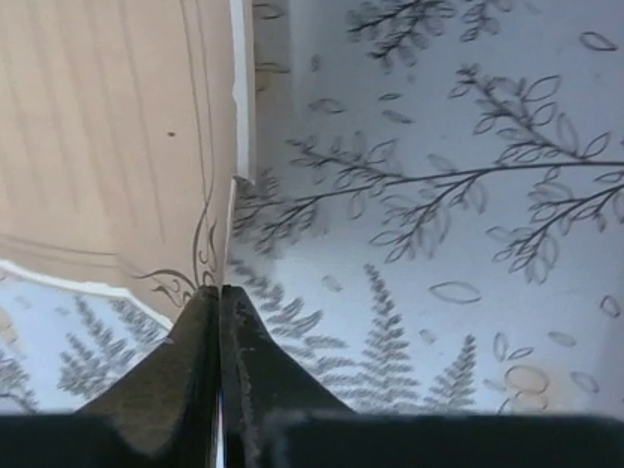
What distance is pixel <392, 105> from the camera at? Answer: 0.134 m
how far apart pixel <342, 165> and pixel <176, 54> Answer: 0.046 m
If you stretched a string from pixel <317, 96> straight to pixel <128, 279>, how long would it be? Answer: 0.089 m
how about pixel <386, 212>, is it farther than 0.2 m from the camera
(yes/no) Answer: no
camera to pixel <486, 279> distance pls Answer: 0.147 m
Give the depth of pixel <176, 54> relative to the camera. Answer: 0.145 m
